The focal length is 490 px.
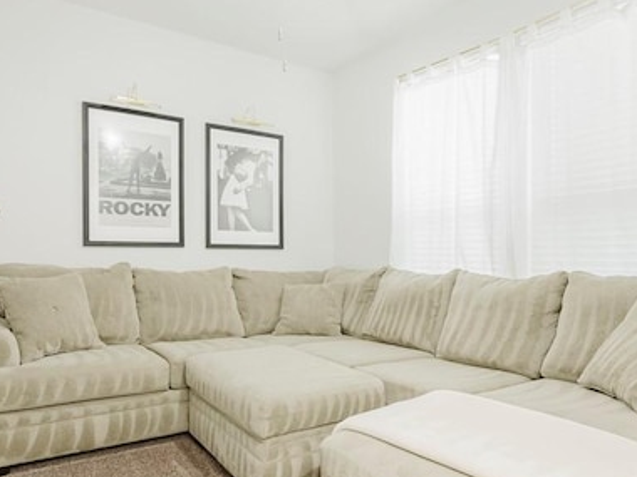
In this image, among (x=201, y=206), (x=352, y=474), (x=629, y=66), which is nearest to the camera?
(x=352, y=474)

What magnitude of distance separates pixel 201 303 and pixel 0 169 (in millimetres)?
1462

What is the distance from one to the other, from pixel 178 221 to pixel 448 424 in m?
2.88

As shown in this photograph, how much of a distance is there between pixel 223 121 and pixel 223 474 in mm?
2703

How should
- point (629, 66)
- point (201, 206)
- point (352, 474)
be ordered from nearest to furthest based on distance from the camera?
point (352, 474)
point (629, 66)
point (201, 206)

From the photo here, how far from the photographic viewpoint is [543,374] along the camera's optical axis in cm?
209

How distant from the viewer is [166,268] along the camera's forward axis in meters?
3.73

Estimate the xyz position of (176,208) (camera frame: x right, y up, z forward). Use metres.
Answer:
(-1.04, 0.21, 3.77)

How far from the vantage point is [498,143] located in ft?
9.55

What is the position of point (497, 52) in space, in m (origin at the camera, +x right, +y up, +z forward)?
(1.10, 1.13, 2.98)

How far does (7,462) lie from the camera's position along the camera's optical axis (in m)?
2.32

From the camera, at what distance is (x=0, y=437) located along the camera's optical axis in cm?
230

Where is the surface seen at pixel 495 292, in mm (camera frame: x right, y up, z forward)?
(933, -283, 2481)

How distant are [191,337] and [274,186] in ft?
5.01

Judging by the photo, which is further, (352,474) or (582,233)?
(582,233)

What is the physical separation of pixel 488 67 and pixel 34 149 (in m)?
2.93

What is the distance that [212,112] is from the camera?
3.97 m

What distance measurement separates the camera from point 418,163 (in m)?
3.55

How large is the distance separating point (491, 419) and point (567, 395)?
637 mm

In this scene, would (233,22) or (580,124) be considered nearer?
(580,124)

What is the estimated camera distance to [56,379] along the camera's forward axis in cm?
241

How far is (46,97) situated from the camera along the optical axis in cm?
339

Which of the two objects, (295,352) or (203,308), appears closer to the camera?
(295,352)
